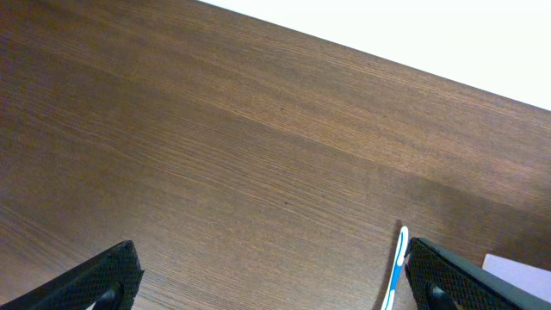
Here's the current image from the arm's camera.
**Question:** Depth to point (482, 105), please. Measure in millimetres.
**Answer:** approximately 392 mm

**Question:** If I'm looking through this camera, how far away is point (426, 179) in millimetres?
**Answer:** approximately 376 mm

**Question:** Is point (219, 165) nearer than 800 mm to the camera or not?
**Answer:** yes

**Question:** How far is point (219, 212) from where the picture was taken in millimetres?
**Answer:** approximately 371 mm

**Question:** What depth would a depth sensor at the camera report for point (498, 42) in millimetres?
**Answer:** approximately 352 mm

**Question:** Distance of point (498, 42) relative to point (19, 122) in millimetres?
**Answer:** approximately 652 mm

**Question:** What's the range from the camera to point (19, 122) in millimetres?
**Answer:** approximately 389 mm

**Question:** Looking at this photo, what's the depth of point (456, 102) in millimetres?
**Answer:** approximately 393 mm

